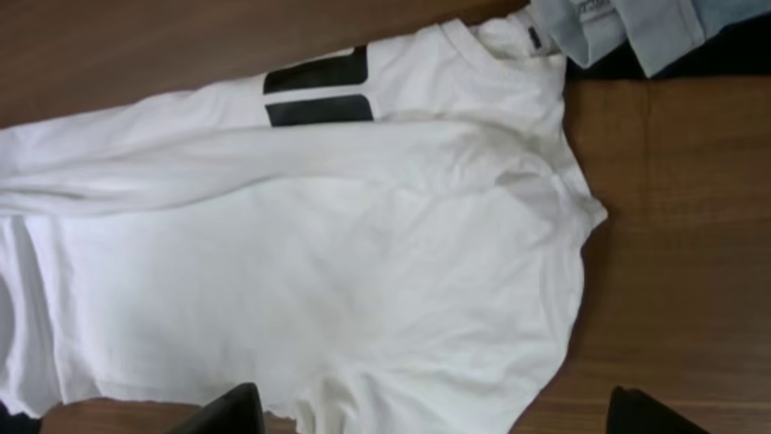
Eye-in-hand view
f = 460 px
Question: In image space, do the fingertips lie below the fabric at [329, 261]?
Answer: Yep.

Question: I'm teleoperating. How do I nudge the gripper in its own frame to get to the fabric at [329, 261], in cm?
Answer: 9.7 cm to the left, 10.1 cm down, 26.1 cm forward.

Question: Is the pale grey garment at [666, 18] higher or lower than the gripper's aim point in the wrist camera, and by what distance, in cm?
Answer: 7.8 cm up.

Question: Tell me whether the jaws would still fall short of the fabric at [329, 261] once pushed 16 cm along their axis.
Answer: Yep.

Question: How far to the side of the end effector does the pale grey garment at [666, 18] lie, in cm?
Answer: 11.4 cm to the right.

